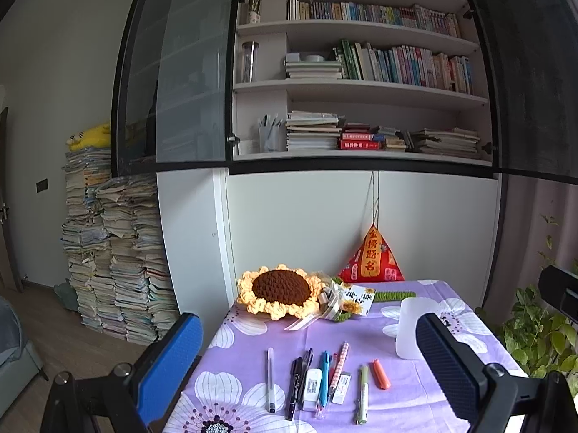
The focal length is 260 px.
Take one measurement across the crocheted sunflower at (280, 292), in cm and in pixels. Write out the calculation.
True size: about 18.9 cm
Opposite edges: (237, 283), (317, 301)
Size in pixels = sqrt((317 - 237)^2 + (301 - 283)^2) = 82 px
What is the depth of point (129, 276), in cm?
97.9
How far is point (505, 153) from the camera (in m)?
0.755
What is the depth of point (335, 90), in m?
0.854
